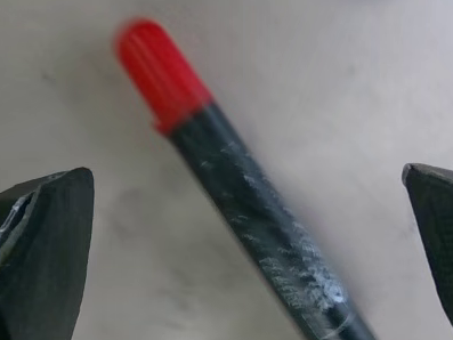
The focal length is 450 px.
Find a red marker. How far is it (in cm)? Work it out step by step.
Pixel: (241, 203)
Endpoints: (224, 218), (271, 185)
Apparent span = √((271 - 224)² + (218 - 185)²) = 57 px
Real span ≈ 1.6 cm
Depth = focal length · real span / apparent span = 450 · 1.6 / 57 = 12.6 cm
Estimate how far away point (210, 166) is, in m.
0.118
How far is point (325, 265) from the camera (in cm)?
12.2
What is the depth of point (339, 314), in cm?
11.9
